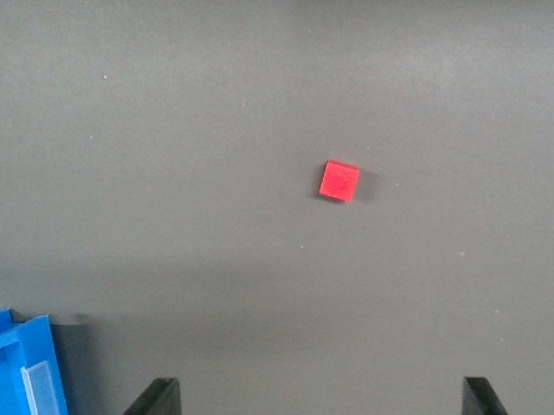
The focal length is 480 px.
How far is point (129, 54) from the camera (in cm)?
53.0
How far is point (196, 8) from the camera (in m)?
0.521
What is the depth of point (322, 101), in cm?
53.9
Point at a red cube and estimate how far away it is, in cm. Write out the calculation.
Location: (338, 185)
Edge pixels: (335, 198), (344, 163)
Span in the image = √((344 - 335)² + (198 - 163)²) = 36 px
Actual span ≈ 4.0 cm
Distance from the camera = focal length · actual span / span in the image = 480 · 4.0 / 36 = 53.3 cm
